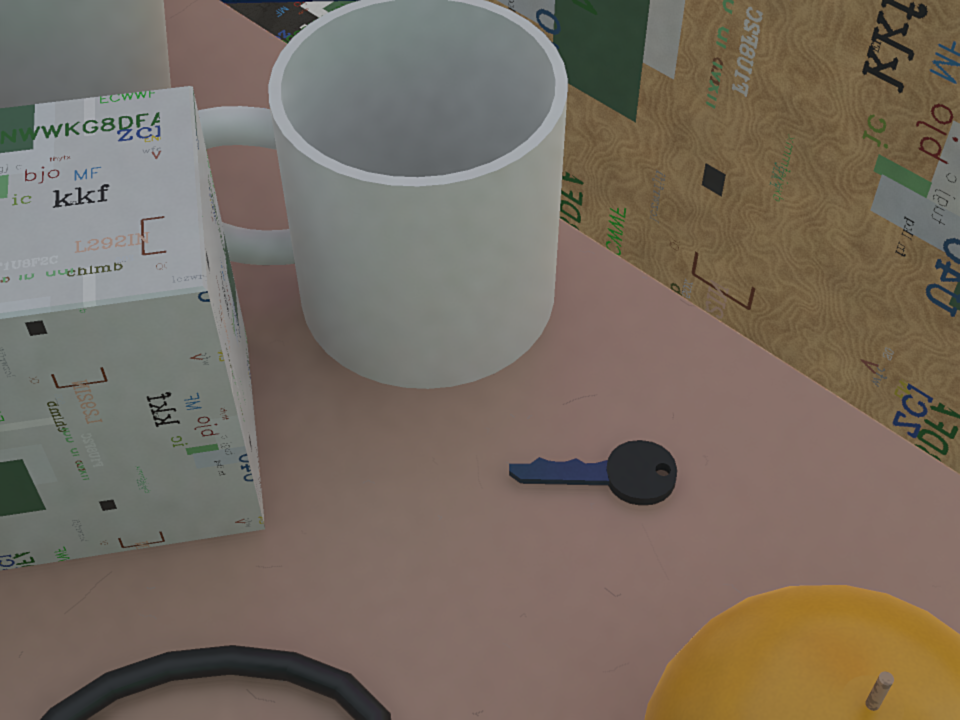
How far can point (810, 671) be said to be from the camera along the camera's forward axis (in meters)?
0.24

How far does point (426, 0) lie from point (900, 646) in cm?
20.3

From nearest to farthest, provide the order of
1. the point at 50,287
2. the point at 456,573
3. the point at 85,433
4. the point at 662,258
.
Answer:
the point at 50,287, the point at 85,433, the point at 456,573, the point at 662,258

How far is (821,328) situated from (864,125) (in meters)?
0.17

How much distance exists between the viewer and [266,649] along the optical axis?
30.9 cm

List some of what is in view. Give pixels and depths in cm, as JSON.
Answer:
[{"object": "mug", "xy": [413, 241], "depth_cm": 31.9}]

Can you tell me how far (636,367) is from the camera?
0.37 m

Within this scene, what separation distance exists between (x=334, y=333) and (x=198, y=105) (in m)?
0.12

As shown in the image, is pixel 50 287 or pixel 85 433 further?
pixel 85 433

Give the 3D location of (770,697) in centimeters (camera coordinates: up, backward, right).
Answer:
(-6.0, -23.6, 5.2)

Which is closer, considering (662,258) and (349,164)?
(349,164)

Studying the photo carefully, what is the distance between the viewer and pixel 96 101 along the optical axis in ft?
0.98

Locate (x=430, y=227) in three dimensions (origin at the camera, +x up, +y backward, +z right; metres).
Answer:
(0.031, -0.315, -0.012)

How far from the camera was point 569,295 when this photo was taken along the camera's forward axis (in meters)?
0.39

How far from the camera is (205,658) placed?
30.6cm

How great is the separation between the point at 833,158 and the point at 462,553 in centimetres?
50.6

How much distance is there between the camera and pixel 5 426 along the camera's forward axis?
286 millimetres

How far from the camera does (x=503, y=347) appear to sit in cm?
36.1
